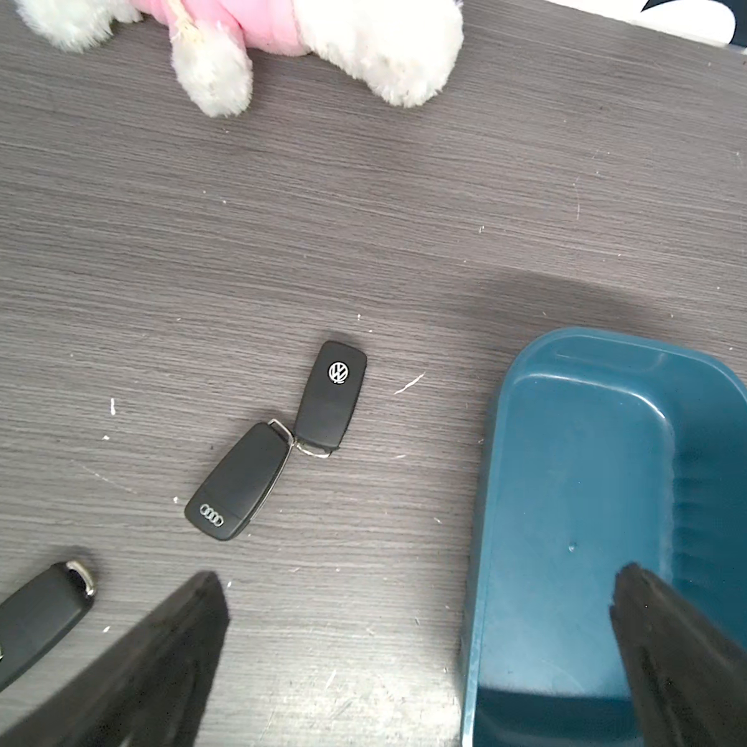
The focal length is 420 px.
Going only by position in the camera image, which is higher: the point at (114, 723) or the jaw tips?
the jaw tips
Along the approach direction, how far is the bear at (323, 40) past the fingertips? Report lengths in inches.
10.4
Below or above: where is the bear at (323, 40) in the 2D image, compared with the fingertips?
above
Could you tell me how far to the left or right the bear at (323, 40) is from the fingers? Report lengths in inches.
left 2.2
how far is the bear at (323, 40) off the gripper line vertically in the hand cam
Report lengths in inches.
up 5.5
